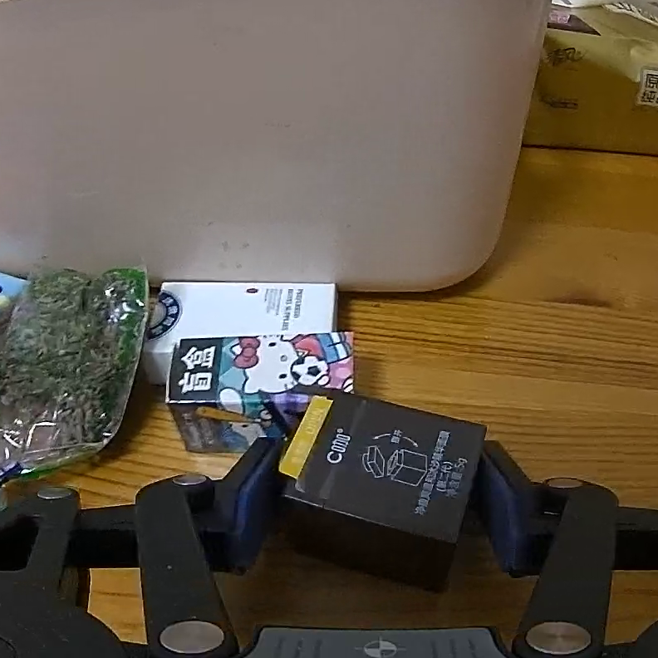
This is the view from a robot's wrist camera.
<question>Can the hand, opened 23 millimeters, get around the black box at (385, 494)? Return a boolean.</question>
<answer>False</answer>
<question>Between the black box at (385, 494) and the white box at (244, 320), what's closest to the camera?</question>
<answer>black box</answer>
<question>camera to the Hello Kitty box at (261, 386) distance pls
(in mm) Digits only.</question>
<answer>159</answer>
<question>Tell me how far into the scene the yellow tissue box at (643, 87) sits, measured from the camera. (in mm) Digits only.</question>
<answer>260</answer>
